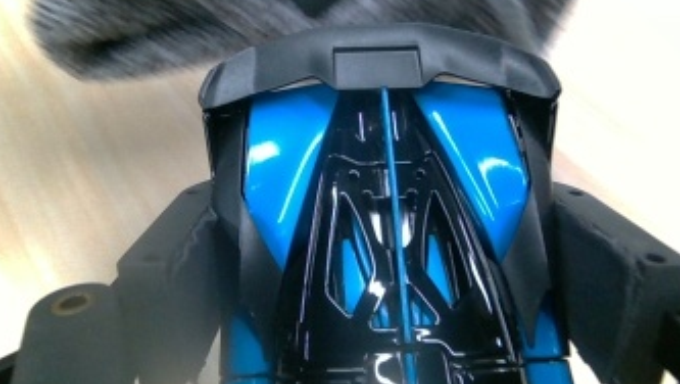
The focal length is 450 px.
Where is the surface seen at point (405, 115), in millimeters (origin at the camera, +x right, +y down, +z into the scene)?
(11, -13, 78)

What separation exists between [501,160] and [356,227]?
0.027 metres

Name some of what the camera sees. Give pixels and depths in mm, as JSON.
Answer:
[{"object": "car", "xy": [386, 244], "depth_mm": 74}, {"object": "grey fabric", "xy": [162, 7], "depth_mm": 107}]

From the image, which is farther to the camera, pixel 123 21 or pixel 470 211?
pixel 123 21

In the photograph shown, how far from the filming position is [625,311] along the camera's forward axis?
0.065 meters

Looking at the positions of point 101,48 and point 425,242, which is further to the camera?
point 101,48

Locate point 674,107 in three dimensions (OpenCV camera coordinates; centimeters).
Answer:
(13.7, -3.5, 18.0)

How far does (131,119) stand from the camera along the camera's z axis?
0.192 m

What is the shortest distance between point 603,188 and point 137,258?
164 mm

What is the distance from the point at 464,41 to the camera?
3.08 inches

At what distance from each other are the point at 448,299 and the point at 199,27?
0.090m

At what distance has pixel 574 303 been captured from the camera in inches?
3.03

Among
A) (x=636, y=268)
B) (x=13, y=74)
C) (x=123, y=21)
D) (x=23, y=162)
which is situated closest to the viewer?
(x=636, y=268)

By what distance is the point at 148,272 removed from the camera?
6.3 cm

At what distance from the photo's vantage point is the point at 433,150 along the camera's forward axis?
0.077m

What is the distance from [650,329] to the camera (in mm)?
65

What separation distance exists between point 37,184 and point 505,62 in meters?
0.184

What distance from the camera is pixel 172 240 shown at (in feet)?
0.228
